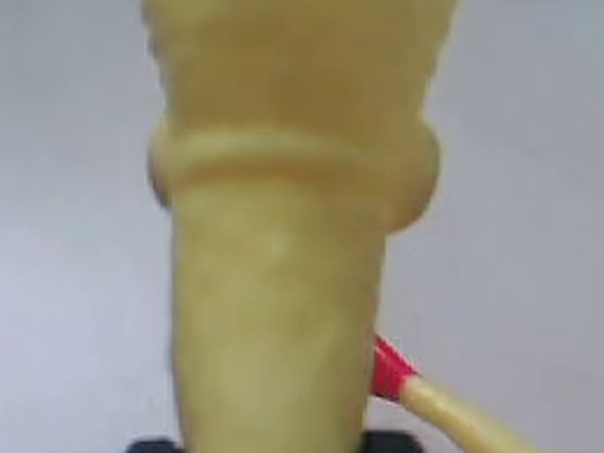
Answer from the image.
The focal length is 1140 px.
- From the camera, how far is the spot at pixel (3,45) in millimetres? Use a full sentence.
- Relative to the camera, the spot at pixel (3,45) sits at a depth of 640mm.
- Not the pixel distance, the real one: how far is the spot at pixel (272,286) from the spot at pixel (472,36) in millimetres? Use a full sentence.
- The Euclidean distance from the spot at pixel (272,286) to the spot at pixel (472,36) measures 567mm.
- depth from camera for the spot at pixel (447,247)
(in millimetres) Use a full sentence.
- The camera is separated from the spot at pixel (447,247) by 558mm.
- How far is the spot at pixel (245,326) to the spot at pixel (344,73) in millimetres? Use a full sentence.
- The distance of the spot at pixel (245,326) from the spot at pixel (344,73) is about 26mm.
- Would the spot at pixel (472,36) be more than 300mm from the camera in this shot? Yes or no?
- yes
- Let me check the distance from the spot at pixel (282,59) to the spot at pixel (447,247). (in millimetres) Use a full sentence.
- The direct distance between the spot at pixel (282,59) and the spot at pixel (447,247) works out to 458mm.
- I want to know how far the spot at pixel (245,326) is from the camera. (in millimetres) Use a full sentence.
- Relative to the camera, the spot at pixel (245,326) sits at a depth of 106mm.
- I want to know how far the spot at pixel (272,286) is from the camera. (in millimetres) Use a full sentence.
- The estimated depth of the spot at pixel (272,286) from the camera is 106mm.
